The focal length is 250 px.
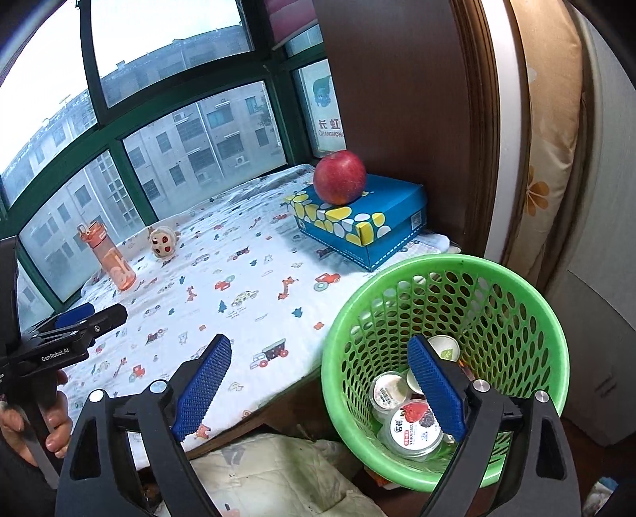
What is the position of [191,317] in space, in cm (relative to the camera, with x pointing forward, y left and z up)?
(40.1, 23.0, -8.6)

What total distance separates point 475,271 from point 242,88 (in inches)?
36.15

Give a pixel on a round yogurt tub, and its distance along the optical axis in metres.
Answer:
(411, 428), 0.272 metres

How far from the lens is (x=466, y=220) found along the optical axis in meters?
0.336

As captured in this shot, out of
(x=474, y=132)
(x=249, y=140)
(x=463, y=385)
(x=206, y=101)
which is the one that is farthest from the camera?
(x=249, y=140)

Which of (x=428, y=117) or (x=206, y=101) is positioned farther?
(x=206, y=101)

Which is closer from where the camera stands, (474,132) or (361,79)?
(474,132)

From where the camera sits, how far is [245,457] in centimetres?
28.0

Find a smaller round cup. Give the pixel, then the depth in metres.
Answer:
(387, 391), 0.334 metres

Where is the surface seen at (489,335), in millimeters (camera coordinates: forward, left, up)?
(286, -253, -95)

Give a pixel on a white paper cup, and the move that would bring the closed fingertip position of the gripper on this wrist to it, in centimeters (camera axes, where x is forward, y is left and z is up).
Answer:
(445, 350), offset (19.4, -19.3, -8.5)

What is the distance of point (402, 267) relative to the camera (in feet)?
0.957

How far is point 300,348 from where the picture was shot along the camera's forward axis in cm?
30.1

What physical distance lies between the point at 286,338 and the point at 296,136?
81.2 cm

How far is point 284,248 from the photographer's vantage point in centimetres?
49.2

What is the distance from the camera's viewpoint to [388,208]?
33.7 cm

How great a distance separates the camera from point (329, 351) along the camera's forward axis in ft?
0.753

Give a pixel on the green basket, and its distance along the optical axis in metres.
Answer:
(516,286), 0.227 metres

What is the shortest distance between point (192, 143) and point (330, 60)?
579mm

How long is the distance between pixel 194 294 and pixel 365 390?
366mm

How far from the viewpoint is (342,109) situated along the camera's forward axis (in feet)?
1.409
